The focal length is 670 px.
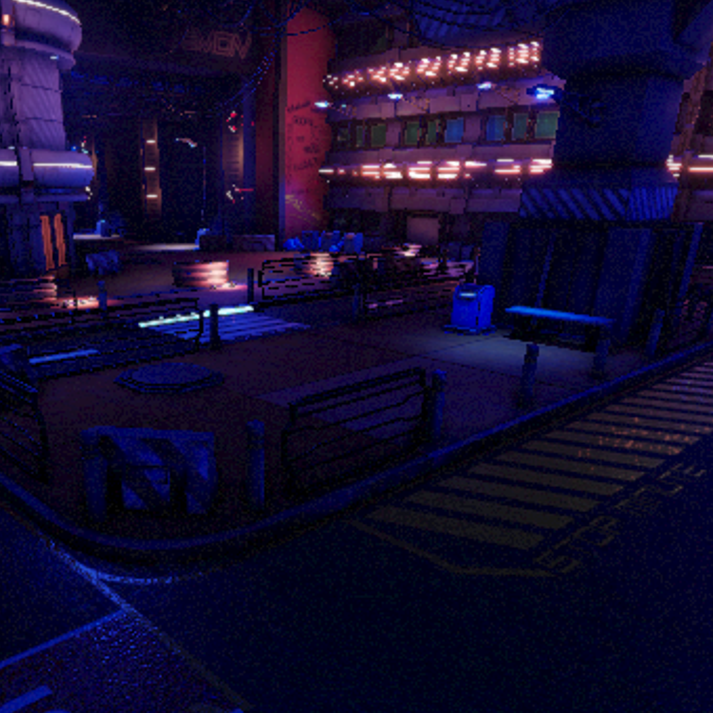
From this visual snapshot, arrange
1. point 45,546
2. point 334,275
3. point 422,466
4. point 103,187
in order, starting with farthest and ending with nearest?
point 103,187
point 334,275
point 422,466
point 45,546

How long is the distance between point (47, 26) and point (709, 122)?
82.6 feet

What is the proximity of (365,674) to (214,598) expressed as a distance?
5.73 ft

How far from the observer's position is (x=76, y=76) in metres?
36.7

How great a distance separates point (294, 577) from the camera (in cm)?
669

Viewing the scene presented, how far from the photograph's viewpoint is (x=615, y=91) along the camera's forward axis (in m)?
18.1

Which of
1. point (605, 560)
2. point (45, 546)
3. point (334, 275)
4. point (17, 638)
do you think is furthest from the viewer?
point (334, 275)

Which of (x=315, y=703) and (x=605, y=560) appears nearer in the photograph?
(x=315, y=703)

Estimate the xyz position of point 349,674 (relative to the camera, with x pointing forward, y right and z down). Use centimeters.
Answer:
(528, -6, 266)

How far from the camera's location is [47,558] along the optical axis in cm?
666

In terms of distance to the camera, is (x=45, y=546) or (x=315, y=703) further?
(x=45, y=546)

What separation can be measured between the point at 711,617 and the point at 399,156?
3596cm

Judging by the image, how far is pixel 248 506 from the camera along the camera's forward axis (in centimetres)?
772

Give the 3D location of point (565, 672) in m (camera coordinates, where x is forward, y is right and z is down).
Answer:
(5.58, 1.75, 2.68)

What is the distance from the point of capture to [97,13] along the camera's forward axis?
3328cm

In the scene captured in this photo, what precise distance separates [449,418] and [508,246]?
351 inches

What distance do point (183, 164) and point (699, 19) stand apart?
1380 inches

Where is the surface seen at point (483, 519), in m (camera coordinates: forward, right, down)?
(8.35, 1.53, 2.05)

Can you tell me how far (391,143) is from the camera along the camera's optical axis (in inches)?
1609

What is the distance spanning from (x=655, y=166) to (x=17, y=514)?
1744 centimetres

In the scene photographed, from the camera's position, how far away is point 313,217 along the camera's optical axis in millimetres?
43573

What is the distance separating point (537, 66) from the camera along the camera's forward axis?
34839 millimetres

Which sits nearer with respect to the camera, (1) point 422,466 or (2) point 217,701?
(2) point 217,701
